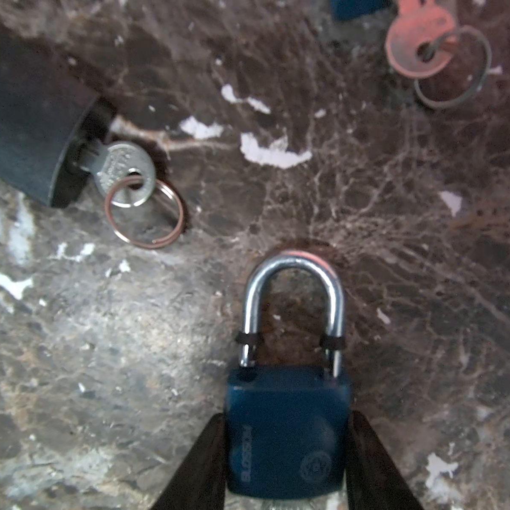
Operator: Pushing the key at (118, 160) from its right side in the image, would it travel toward the middle or the edge of the photo?
A. the middle
B. the edge
Robot: B
Operator: To spot the key at (118, 160) near the beginning of an edge-to-edge sweep of the photo, should the sweep begin at the right or left edge?
A. right
B. left
Robot: B
